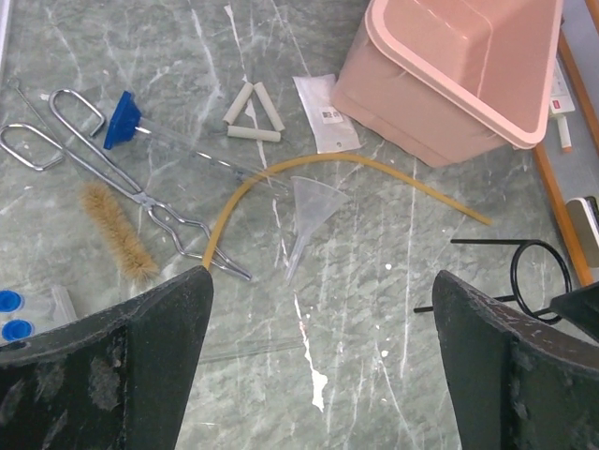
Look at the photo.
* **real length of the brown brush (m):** 0.09
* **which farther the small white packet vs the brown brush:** small white packet
